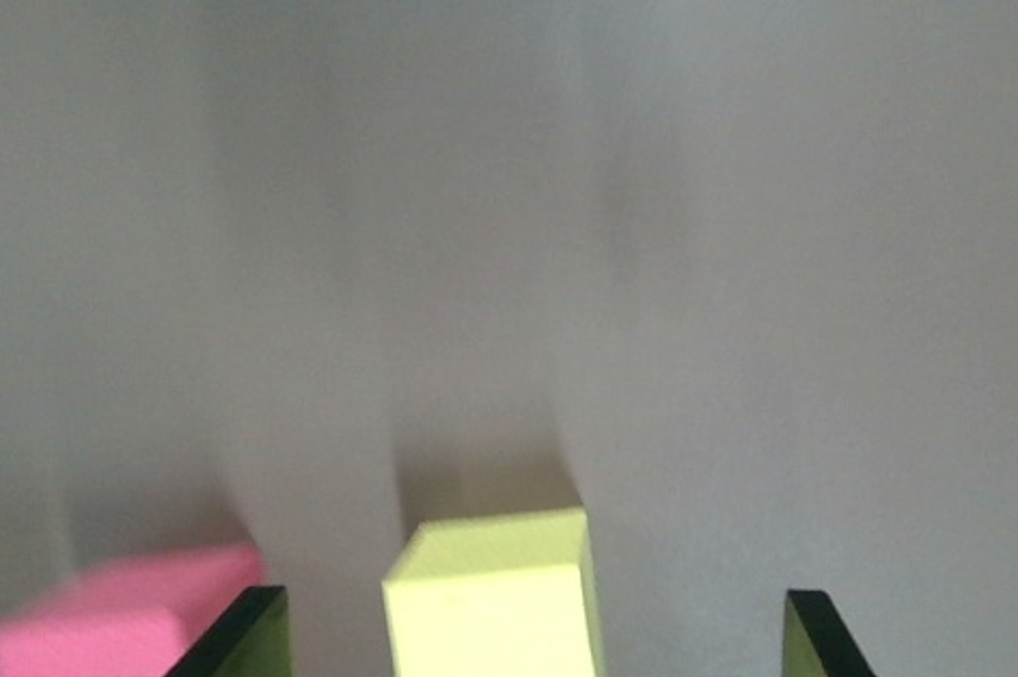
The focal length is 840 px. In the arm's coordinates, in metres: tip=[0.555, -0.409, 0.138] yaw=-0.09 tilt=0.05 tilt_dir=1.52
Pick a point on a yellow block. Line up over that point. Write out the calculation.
Yellow block: pixel (488, 593)
Going straight down, the gripper lands at: (562, 476)
Gap right in the picture: about -0.019 m
Gap up in the picture: about -0.018 m
Picture right, in the arm's axes = (cos(yaw), sin(yaw)) = (cos(-0.09), sin(-0.09)) = (0.996, -0.090)
Picture up, in the arm's axes = (-sin(yaw), cos(yaw)) = (0.090, 0.996)
Move = gap right * picture right + gap up * picture up = -0.019 * (0.996, -0.090) + (-0.018) * (0.090, 0.996) = (-0.021, -0.016) m
Goal = tip + move = (0.555, -0.409) + (-0.021, -0.016) = (0.534, -0.425) m
Length of the move = sqrt((-0.021)^2 + (-0.016)^2) = 0.026 m
Lined up already (within 0.02 m)? 0.026 >= 0.02, so no
